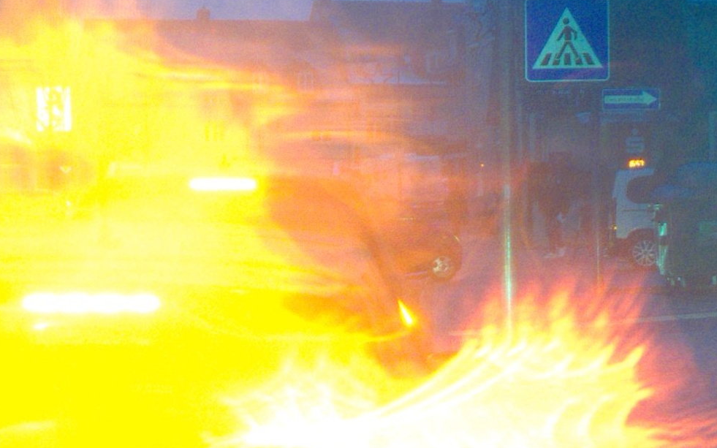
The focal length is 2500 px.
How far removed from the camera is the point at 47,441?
4.49m

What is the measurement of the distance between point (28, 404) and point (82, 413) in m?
0.10

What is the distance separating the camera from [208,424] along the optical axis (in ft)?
14.7

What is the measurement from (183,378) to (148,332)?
0.44ft

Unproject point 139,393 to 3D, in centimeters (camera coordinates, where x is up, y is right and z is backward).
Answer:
(-31, -40, -463)

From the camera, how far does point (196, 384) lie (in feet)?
15.1

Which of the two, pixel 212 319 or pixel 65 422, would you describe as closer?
pixel 65 422

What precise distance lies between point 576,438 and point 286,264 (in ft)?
34.0

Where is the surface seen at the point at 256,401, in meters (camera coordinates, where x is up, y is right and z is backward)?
(-0.32, -0.18, -4.53)

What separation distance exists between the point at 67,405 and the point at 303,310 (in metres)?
0.52

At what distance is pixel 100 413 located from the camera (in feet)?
15.0

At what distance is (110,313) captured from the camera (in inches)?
185

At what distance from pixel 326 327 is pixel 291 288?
16cm

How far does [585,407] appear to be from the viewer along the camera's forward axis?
17602mm

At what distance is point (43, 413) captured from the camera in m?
4.47

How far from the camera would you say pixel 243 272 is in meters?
5.04

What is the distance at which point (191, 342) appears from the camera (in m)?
4.74

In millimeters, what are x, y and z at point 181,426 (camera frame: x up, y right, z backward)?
(-374, -330, -4659)

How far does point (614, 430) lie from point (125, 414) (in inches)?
446
